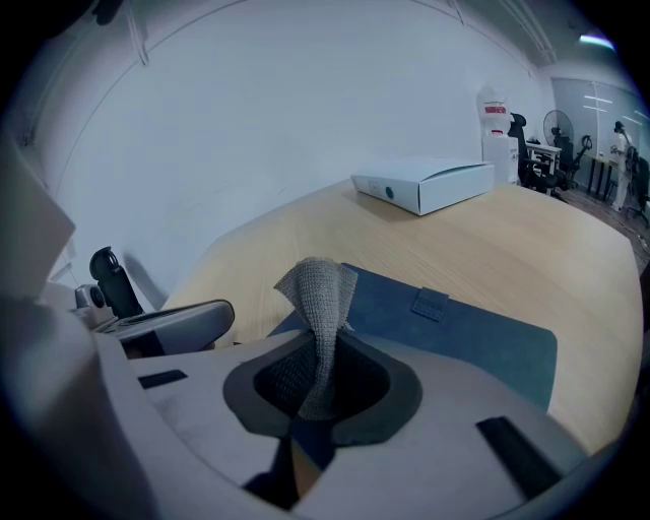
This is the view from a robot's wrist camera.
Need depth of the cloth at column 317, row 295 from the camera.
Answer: 87 millimetres
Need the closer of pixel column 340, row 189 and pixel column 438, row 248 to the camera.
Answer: Pixel column 438, row 248
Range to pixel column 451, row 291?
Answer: 124 millimetres
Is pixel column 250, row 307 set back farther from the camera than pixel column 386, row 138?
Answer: No
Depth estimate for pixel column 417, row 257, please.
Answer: 178 millimetres
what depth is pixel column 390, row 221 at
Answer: 269 millimetres
